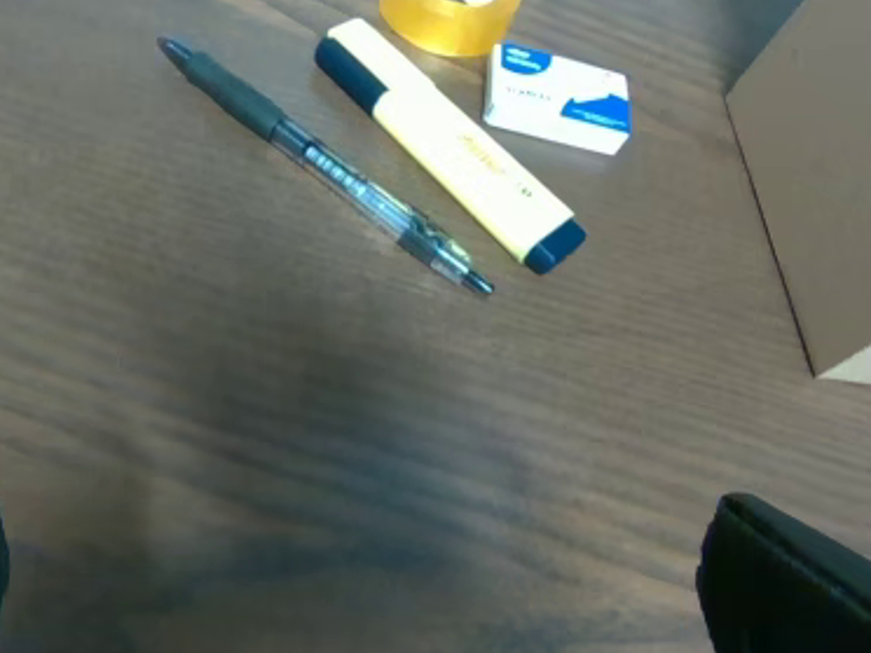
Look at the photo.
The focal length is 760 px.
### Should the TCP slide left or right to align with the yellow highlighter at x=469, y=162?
Right

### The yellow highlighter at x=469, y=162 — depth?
10.0 inches

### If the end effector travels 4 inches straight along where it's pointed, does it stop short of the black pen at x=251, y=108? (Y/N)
Y

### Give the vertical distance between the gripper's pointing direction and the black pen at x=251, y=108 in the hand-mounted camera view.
Up by 0.3 inches

